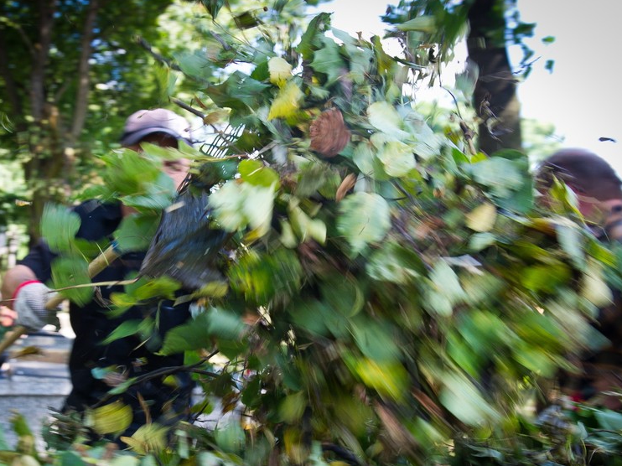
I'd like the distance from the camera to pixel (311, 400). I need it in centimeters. About 217.8 centimeters
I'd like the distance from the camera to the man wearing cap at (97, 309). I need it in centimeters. About 328.2 centimeters
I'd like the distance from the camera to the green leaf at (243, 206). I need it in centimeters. About 203.2 centimeters
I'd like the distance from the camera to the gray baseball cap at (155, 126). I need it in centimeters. About 336.3 centimeters
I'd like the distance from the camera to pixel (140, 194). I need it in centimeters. About 217.0 centimeters
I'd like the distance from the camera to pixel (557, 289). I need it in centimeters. About 211.8 centimeters
